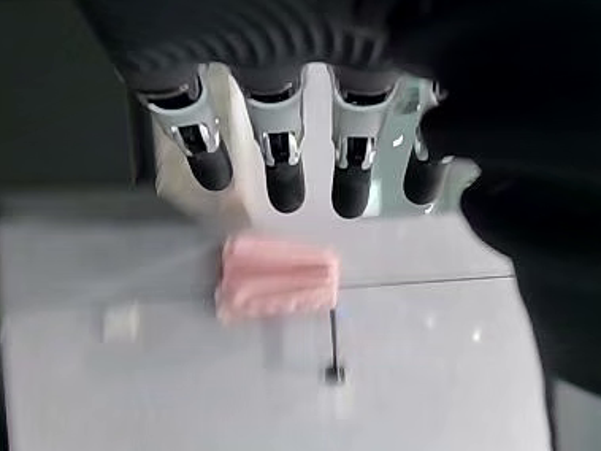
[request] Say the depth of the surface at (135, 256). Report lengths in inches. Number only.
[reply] 47
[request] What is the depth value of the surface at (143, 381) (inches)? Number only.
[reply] 47
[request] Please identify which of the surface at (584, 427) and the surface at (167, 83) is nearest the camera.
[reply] surface at (584, 427)
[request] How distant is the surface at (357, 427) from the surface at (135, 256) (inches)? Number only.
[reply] 26
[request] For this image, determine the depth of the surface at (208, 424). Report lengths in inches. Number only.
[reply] 46
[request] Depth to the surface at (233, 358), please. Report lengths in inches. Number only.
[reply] 47
